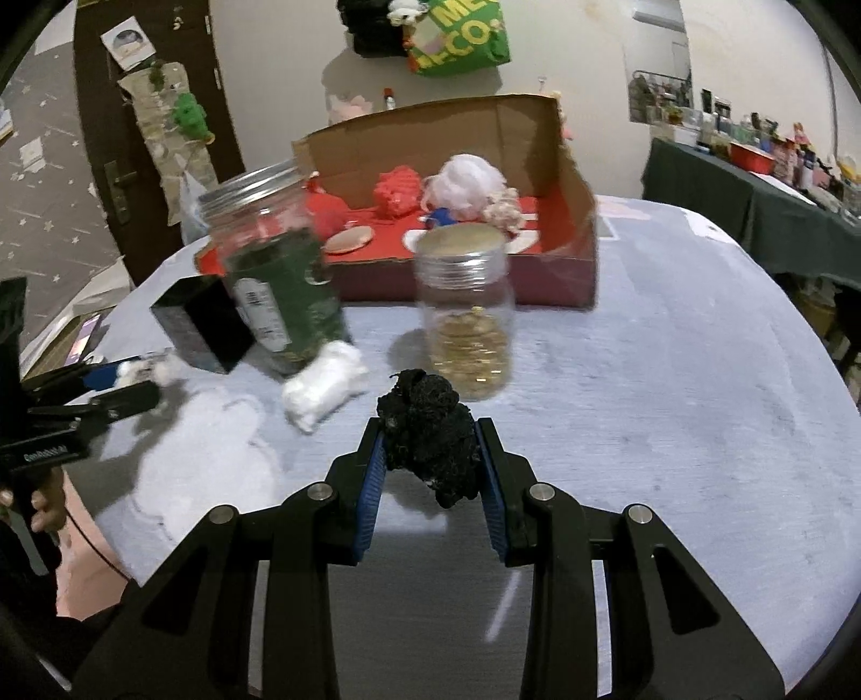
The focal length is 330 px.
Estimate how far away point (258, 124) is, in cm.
118.5
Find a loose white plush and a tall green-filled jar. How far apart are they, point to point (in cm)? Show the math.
Loose white plush: pixel (326, 385), depth ≈ 16.3 cm
Tall green-filled jar: pixel (280, 291), depth ≈ 15.2 cm
Gap across the image ≈ 5.2 cm
Depth gap = 16.3 - 15.2 = 1.1 cm
Straight-line distance = sqrt(gap across the image^2 + depth gap^2) = sqrt(5.2^2 + 1.1^2) = 5.3 cm
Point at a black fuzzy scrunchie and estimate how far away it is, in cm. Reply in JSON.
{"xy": [431, 436], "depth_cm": 10.3}
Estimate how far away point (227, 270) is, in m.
0.146
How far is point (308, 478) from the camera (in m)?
0.142
